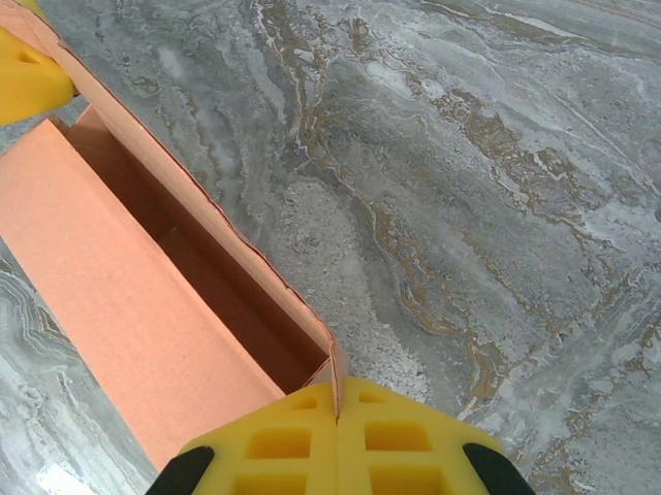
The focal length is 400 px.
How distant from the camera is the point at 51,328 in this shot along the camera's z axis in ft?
0.769

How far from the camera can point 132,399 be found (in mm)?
113

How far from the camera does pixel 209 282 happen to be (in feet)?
0.712

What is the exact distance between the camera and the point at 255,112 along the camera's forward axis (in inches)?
10.75

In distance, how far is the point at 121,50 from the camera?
11.66 inches

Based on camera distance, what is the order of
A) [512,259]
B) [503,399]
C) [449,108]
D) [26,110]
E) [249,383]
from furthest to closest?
[449,108] > [512,259] > [503,399] > [26,110] > [249,383]

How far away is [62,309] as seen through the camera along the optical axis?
0.125 m

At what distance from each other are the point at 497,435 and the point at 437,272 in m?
0.090

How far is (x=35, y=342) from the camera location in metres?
0.232

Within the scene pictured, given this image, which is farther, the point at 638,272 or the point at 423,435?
the point at 638,272

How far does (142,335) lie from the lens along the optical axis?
0.117 meters

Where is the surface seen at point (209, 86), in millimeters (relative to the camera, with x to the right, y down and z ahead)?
(-86, -114, 282)

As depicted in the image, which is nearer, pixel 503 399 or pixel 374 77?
pixel 503 399

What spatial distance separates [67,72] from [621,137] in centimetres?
30.0

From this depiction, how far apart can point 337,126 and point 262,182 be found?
2.43 inches

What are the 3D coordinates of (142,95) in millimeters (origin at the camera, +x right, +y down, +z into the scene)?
(-134, -108, 282)

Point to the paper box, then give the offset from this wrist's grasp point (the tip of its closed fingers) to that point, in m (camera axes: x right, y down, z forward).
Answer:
(134, 299), offset (-0.060, -0.020, 0.028)

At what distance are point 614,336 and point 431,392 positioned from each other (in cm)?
10.5
